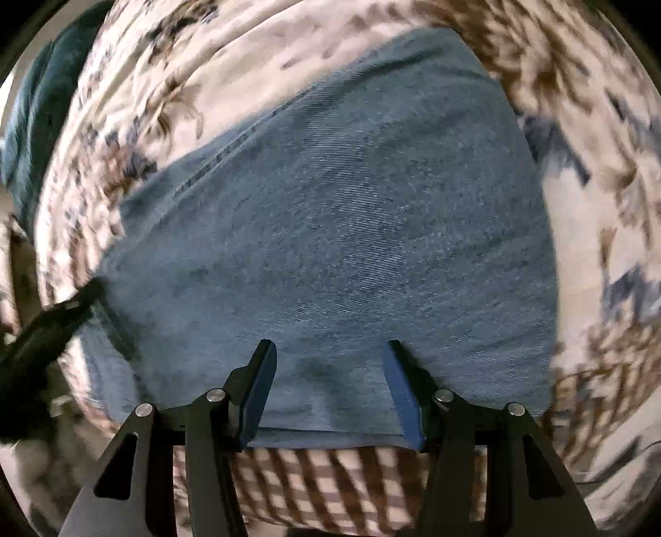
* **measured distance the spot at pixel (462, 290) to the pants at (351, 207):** 58 mm.
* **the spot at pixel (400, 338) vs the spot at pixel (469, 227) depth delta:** 21 mm.
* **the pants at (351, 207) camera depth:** 104 mm.
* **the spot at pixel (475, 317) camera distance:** 95 mm.
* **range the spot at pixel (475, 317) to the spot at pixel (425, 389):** 42 mm.
